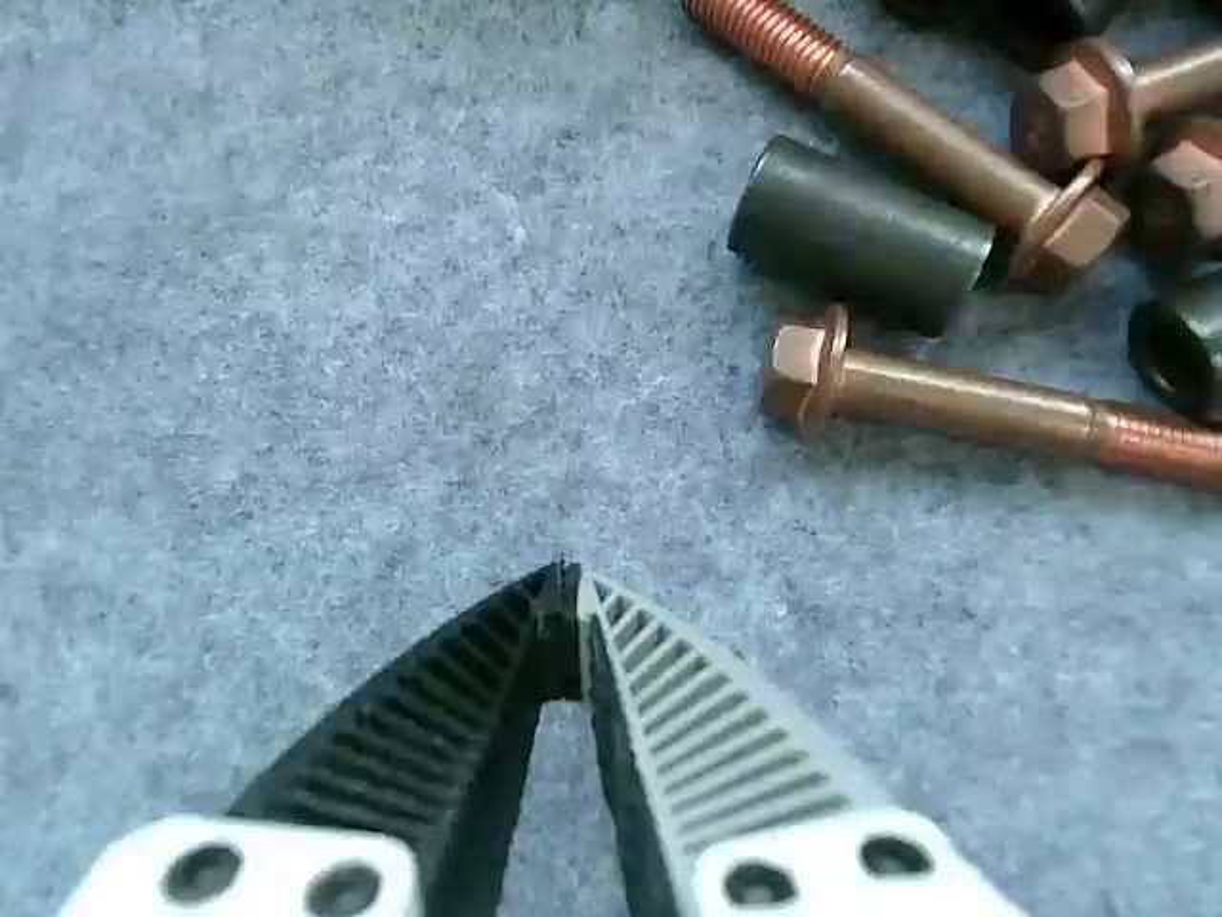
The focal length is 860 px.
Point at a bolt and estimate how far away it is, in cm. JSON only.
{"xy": [955, 402], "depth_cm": 14.1}
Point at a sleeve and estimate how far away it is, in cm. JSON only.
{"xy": [860, 234], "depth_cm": 14.0}
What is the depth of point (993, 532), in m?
0.15
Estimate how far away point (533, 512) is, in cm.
15.4
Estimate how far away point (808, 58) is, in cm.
14.9
